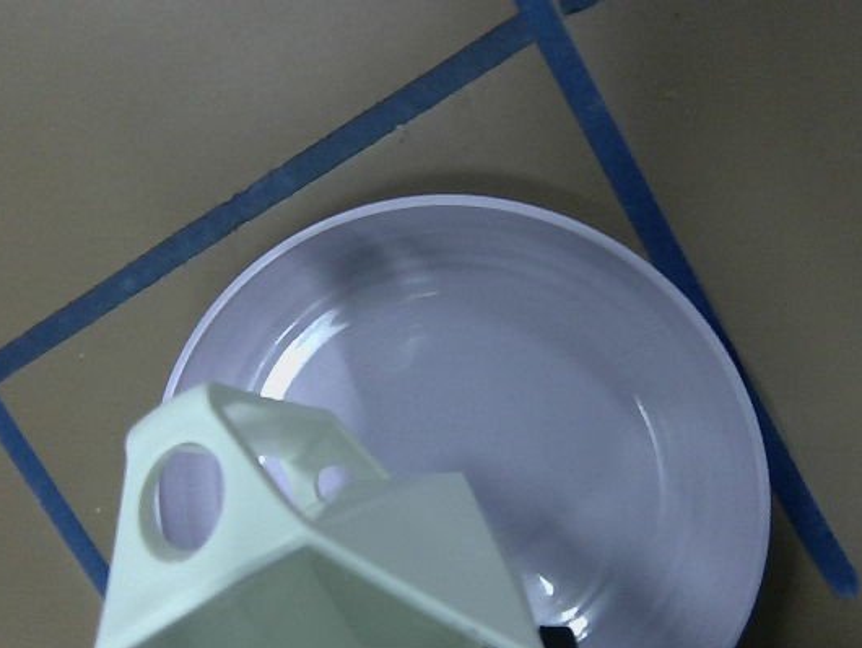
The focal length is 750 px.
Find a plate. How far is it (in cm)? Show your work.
Position in the image: (605, 409)
Opposite edges: (283, 242), (760, 579)
Size in the image = √((760 − 283)² + (579 − 242)²) = 584 px
True size ≈ 18.2 cm
Distance = focal length × true size ÷ size in the image = 750 × 18.2 ÷ 584 = 23.4 cm
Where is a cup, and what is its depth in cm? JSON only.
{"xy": [304, 629], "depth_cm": 20.4}
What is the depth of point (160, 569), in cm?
15.0
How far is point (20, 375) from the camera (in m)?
0.275
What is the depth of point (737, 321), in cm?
24.4
